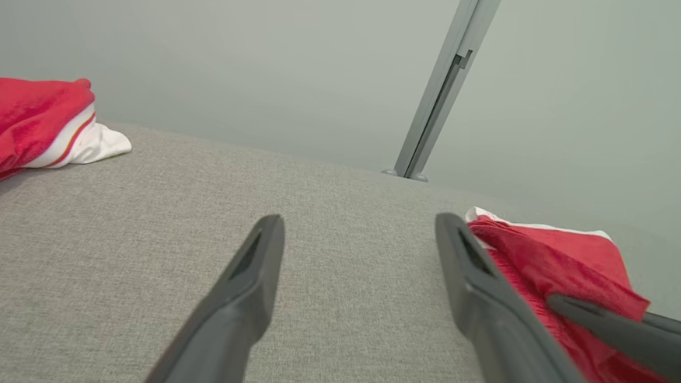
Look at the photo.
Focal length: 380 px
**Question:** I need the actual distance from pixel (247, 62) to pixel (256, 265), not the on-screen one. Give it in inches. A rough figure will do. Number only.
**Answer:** 24

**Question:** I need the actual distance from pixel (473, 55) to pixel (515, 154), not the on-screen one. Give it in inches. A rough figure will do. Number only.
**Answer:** 10

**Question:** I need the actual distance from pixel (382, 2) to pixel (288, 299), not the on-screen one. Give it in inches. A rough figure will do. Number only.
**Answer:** 20

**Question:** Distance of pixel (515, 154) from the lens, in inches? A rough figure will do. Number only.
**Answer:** 31

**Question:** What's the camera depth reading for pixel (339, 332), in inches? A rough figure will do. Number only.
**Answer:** 9

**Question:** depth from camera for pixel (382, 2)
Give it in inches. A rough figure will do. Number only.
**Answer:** 23

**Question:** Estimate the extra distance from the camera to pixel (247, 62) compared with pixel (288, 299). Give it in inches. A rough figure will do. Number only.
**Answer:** 15

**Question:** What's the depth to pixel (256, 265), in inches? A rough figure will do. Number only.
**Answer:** 3

